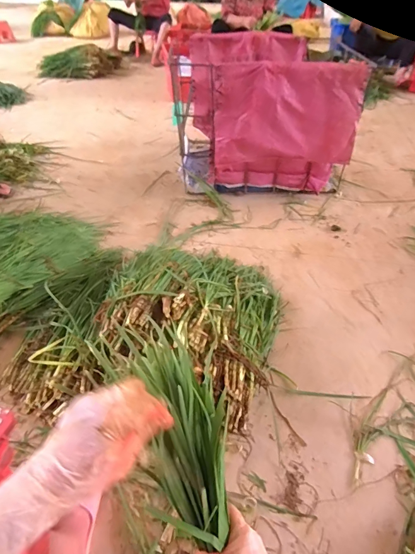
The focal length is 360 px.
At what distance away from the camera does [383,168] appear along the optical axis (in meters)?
1.925

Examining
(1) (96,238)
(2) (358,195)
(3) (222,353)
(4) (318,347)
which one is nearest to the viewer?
(3) (222,353)

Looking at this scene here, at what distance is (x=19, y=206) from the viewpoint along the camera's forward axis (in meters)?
1.604

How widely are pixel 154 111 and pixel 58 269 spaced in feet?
5.606

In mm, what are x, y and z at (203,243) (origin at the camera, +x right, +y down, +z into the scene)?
(-16, -132, 1406)

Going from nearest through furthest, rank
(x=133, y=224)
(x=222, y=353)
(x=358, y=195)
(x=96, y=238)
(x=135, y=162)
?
(x=222, y=353), (x=96, y=238), (x=133, y=224), (x=358, y=195), (x=135, y=162)

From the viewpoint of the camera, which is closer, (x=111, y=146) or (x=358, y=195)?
(x=358, y=195)

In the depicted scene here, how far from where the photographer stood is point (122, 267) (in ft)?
3.865

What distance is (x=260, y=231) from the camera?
4.833 ft

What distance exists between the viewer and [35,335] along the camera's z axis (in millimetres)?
1025

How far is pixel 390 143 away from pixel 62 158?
1934 millimetres

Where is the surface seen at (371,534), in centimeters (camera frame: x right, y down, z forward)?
(33.1, 52.1, 72.5)

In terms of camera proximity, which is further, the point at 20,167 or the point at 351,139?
the point at 20,167

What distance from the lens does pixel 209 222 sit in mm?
1515

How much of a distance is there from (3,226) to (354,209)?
144.1 cm

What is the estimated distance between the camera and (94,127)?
2257 mm

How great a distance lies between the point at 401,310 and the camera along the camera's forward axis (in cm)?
114.6

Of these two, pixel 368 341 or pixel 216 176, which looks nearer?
pixel 368 341

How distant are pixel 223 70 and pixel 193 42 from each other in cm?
53.6

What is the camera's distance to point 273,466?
0.809 m

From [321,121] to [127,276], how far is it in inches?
40.65

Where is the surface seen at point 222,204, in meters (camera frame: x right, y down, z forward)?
(0.067, -0.329, 1.617)

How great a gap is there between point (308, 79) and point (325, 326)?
0.927 meters
